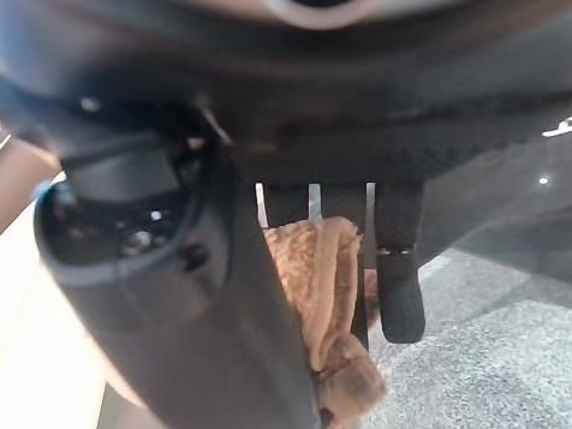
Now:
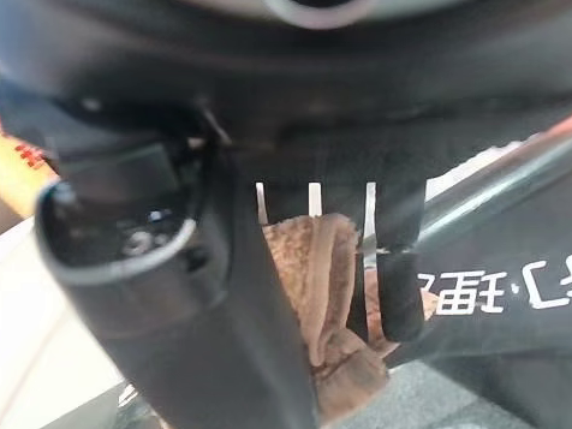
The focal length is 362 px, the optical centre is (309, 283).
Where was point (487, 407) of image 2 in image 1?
[541, 283]
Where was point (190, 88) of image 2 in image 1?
on the gripper
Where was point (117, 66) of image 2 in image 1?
on the gripper
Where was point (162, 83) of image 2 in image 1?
on the gripper
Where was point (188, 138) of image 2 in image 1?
on the gripper
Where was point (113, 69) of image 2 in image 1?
on the gripper
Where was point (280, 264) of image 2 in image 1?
moved
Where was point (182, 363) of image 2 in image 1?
on the gripper
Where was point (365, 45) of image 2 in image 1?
on the gripper
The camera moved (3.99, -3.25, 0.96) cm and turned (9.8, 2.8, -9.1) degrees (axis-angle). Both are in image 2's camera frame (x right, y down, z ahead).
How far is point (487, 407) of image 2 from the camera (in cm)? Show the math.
In image 1: (541, 283)
Lens distortion: small
Corrected for the turn = (541, 283) rotated by (-9.8, -2.8, 9.1) degrees = (514, 380)
Parallax in x = 514 - 487 = 27 px
Pixels from centre = 514 - 309 = 205 px
Depth = (focal length * move right - pixels from centre * move ahead) / parallax = (362 * 3.99 - 205 * 0.96) / 27 = (1444.38 - 196.8) / 27 = 1247.58 / 27 = 46.2 cm
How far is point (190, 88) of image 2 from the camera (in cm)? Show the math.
In image 1: it moves with the camera, so can't triangulate
Depth ≈ 5.5 cm
